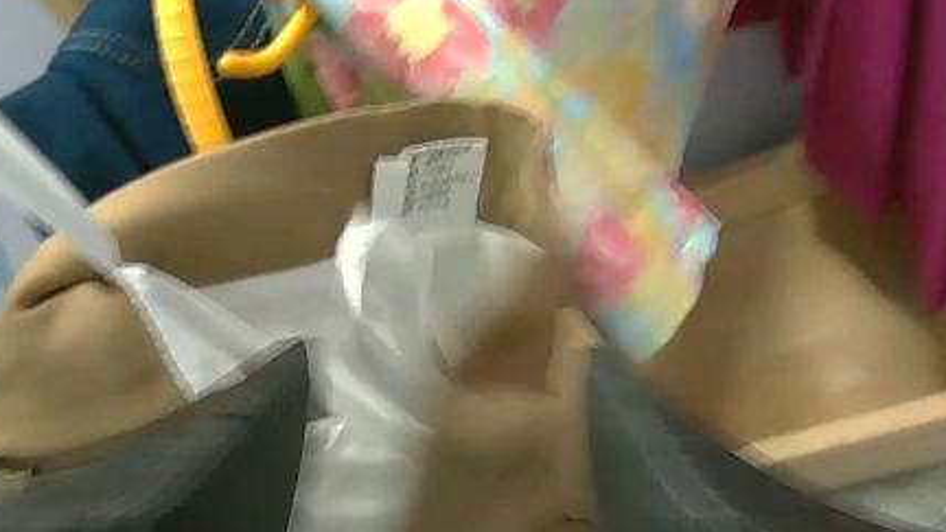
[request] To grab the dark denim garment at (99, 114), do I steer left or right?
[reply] For the dark denim garment, it's left.
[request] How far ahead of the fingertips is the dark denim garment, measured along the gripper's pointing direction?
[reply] 127 mm along the approach axis.
